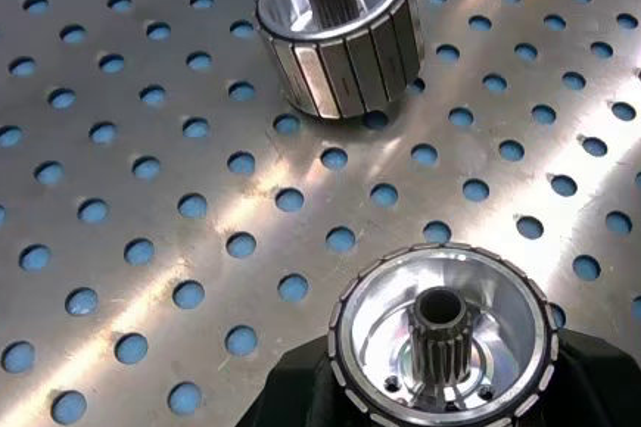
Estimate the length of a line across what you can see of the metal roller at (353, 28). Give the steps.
Actual size: about 3.6 cm
Endpoints: (265, 43), (418, 18)
Apparent size = sqrt((418 - 265)^2 + (43 - 18)^2) = 155 px
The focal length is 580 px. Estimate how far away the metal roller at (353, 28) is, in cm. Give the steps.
Depth = focal length * actual size / apparent size = 580 * 3.6 / 155 = 13.5 cm
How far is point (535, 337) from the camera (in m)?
0.09
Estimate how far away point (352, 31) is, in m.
0.13
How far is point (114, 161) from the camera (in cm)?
14.6
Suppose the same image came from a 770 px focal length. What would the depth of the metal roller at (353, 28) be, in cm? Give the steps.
Depth = focal length * actual size / apparent size = 770 * 3.6 / 155 = 17.9 cm
